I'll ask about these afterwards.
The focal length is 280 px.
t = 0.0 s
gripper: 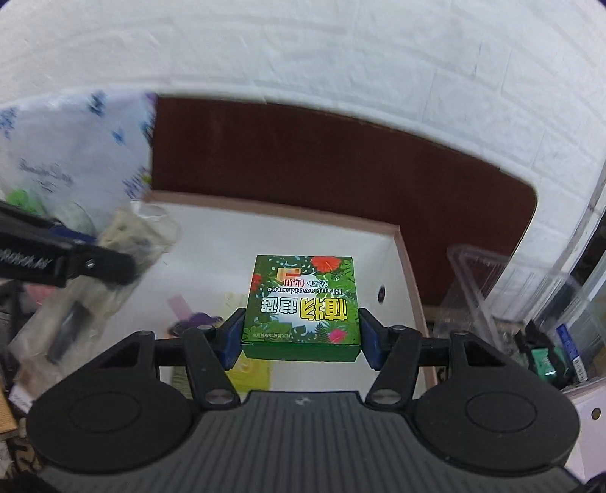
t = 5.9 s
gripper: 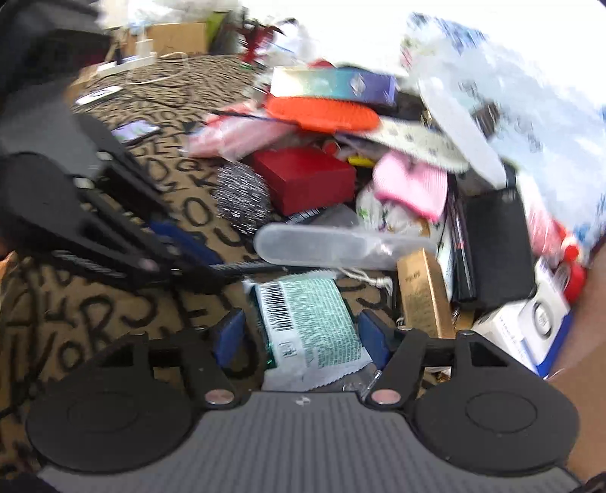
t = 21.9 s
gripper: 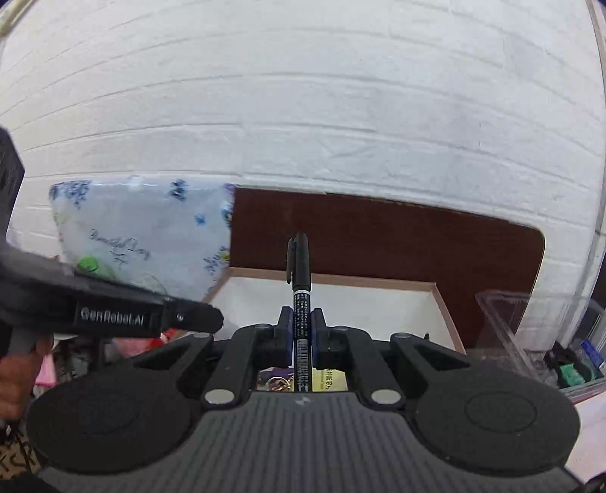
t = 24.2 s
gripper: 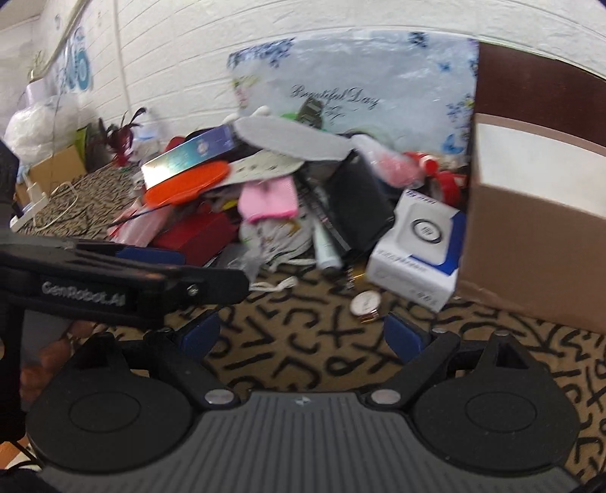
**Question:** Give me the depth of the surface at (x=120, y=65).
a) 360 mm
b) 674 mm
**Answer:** b

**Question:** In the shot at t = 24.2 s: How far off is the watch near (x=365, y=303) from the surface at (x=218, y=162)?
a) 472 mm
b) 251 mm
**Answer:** b

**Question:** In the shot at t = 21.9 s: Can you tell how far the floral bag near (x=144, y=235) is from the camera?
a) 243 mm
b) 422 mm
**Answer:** b

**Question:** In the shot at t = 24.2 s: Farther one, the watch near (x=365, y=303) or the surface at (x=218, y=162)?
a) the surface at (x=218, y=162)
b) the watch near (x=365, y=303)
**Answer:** a

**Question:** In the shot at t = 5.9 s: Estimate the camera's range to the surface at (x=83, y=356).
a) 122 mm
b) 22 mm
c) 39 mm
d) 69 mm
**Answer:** a

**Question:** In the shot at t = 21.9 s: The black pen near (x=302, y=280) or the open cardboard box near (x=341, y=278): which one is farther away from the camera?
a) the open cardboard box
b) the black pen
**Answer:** a

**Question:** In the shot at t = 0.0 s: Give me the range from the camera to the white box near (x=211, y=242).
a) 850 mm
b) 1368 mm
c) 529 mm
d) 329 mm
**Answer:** d

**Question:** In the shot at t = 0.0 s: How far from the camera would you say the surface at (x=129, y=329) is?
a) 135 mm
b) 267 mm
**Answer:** b

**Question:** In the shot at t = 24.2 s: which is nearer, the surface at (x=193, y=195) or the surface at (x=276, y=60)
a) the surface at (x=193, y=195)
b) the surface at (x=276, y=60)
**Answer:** a

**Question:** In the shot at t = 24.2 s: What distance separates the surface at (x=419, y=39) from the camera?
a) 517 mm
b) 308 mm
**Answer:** b

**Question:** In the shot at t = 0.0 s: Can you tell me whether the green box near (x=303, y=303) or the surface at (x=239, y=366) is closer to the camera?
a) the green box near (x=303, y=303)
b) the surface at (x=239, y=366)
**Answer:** a

